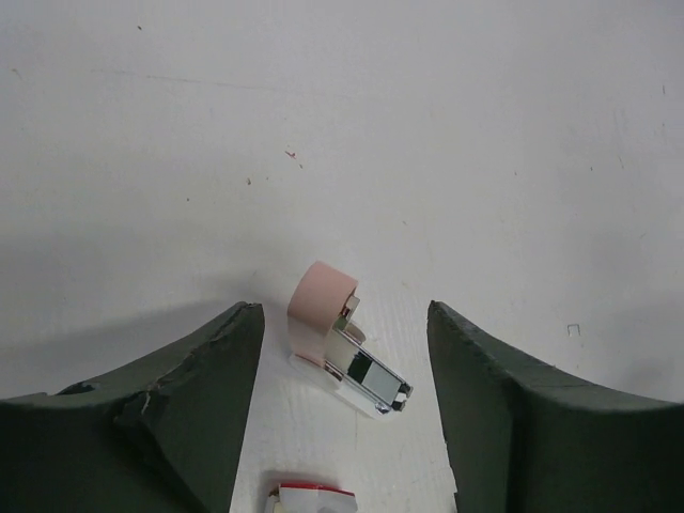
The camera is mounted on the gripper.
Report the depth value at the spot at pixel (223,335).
4.3 inches
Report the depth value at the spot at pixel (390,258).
9.0 inches
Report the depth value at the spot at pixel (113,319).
6.3 inches
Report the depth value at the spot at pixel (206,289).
7.1 inches
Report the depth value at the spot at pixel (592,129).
14.1 inches
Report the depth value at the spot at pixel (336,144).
8.9 inches
